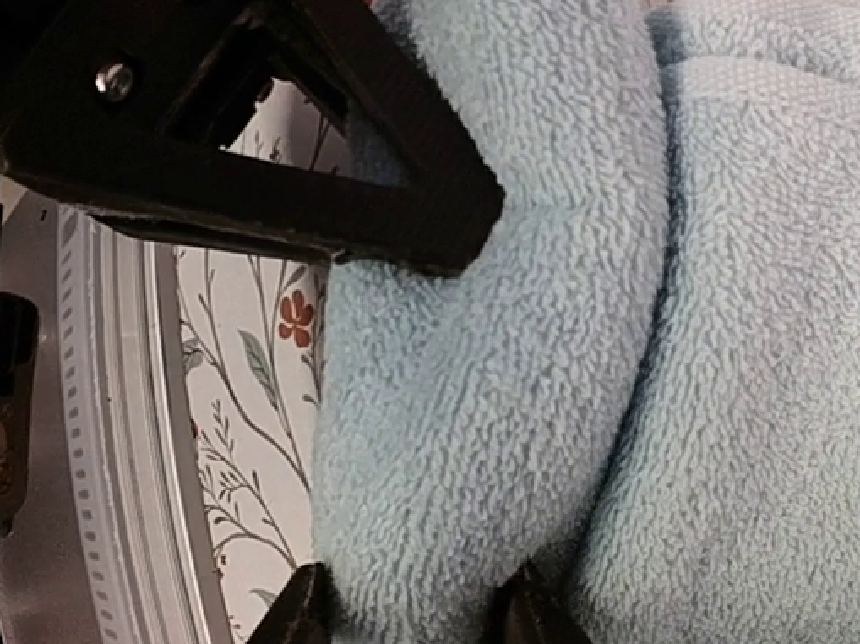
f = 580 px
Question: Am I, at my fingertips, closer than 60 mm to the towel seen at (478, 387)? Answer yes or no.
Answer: yes

